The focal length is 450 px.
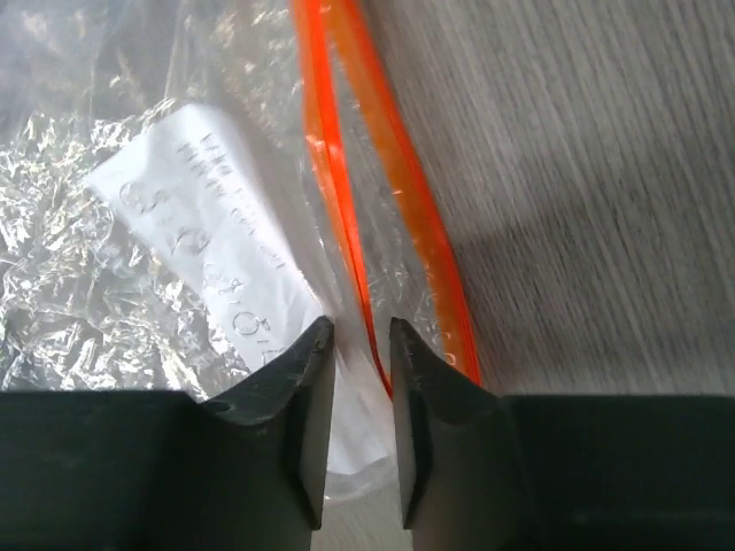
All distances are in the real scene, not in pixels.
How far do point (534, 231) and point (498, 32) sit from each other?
0.209 ft

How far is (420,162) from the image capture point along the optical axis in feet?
0.531

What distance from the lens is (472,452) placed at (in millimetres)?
49

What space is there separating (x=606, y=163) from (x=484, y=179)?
0.124ft

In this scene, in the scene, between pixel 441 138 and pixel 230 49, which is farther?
pixel 230 49

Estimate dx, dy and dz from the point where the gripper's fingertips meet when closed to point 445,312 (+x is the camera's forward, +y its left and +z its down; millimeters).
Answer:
(24, -32, -3)

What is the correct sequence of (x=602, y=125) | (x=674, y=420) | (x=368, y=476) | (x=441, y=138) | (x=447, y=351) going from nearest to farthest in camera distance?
(x=674, y=420) → (x=602, y=125) → (x=441, y=138) → (x=447, y=351) → (x=368, y=476)

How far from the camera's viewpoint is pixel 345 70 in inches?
6.24

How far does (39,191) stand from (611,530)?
0.865 ft

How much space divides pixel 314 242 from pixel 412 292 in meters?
0.043

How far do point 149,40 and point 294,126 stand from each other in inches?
3.04

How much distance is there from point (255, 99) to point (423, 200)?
0.267ft

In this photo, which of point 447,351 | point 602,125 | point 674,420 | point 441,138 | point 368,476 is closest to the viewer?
point 674,420

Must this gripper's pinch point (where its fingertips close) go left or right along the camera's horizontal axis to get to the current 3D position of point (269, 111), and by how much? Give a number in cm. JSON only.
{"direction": "left", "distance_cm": 3.7}

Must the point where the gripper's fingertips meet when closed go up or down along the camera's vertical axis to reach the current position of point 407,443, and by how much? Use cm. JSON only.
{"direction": "down", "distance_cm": 1.9}

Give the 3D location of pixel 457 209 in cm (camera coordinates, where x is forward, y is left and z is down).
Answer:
(16.1, -3.2, -2.3)

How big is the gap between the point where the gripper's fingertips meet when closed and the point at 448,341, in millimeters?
44

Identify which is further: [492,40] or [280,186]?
[280,186]

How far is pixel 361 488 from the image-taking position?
0.740ft

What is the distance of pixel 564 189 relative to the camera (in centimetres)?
14.4

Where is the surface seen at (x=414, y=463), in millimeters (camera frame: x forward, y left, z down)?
(85, -9, 36)

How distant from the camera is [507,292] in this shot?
163 millimetres

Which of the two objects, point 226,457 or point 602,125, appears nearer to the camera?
point 226,457

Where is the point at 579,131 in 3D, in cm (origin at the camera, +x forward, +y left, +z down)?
(13.7, -6.4, -4.4)

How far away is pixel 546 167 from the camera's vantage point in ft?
0.472

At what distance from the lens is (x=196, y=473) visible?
4.4 centimetres

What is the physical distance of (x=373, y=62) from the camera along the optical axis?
15.6 cm
